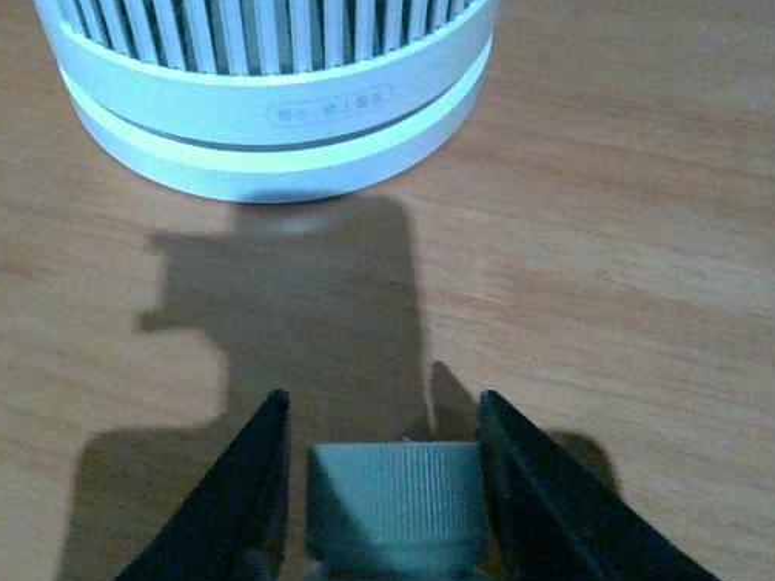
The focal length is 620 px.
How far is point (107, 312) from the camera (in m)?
0.144
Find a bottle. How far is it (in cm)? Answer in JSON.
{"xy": [398, 529], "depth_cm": 8.4}
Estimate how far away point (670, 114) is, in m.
0.172
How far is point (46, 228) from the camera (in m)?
0.157
